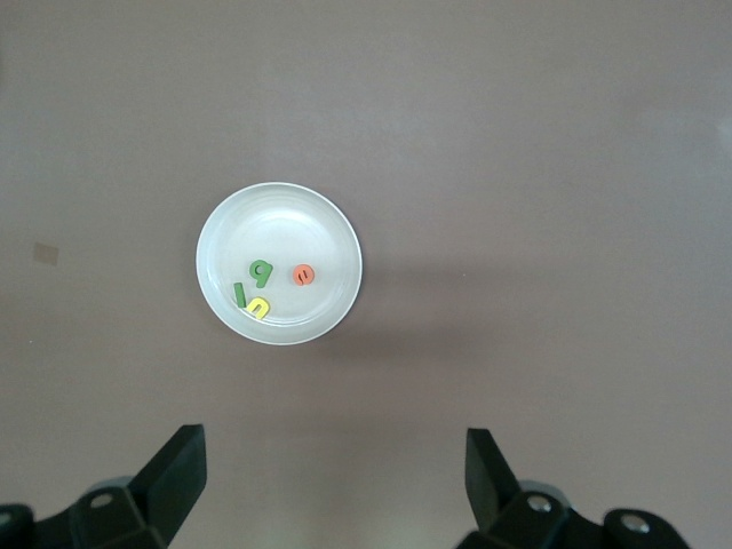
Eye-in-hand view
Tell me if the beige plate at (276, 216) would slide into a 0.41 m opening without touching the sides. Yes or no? yes
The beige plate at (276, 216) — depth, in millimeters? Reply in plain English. The depth of the beige plate at (276, 216) is 539 mm.
